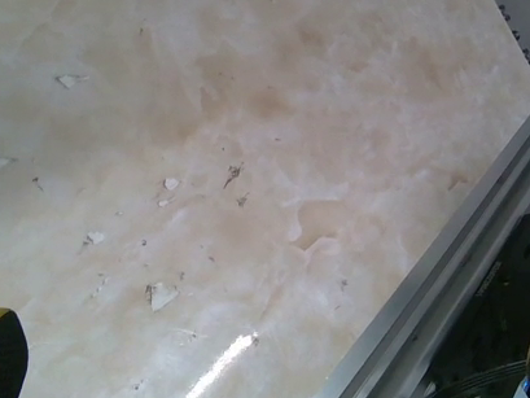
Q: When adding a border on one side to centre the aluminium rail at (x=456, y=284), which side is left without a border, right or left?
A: left
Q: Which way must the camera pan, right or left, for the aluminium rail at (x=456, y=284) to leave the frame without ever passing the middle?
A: left
